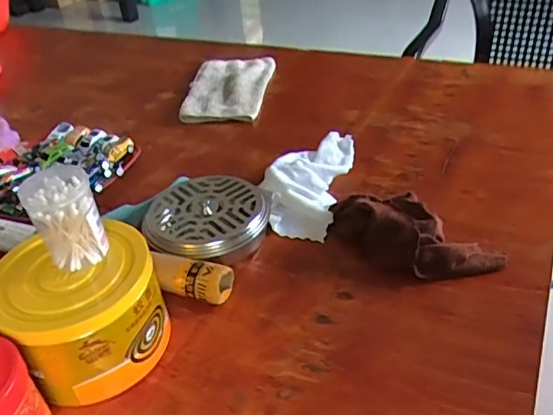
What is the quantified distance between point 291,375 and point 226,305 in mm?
105

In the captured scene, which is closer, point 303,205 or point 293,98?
point 303,205

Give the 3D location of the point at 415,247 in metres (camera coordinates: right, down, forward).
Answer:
(0.139, 0.040, 0.520)

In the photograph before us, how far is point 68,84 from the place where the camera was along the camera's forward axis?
3.724 feet

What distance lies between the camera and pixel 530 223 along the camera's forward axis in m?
0.574

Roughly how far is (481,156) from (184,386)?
489mm

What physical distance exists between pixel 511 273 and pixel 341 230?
179 millimetres

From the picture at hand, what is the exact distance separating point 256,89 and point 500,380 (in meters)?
0.647

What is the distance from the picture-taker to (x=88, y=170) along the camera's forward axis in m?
0.694

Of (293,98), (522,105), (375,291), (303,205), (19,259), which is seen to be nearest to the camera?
(19,259)

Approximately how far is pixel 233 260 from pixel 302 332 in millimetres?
131

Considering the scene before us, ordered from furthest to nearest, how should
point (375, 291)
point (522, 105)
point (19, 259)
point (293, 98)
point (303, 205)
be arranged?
point (293, 98), point (522, 105), point (303, 205), point (375, 291), point (19, 259)

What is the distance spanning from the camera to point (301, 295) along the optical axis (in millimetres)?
529

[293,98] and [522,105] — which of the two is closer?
[522,105]

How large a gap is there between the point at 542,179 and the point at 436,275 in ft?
0.777

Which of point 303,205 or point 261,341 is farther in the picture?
point 303,205

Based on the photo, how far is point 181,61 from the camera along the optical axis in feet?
3.537

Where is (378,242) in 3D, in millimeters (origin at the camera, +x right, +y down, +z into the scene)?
(105, 36, 537)

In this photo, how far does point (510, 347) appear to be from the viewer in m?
0.457

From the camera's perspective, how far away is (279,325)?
501 mm

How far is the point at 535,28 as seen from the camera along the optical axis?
44.04 inches

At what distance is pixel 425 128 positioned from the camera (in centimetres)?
77.2

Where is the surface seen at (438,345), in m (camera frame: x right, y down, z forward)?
(0.146, 0.124, 0.468)
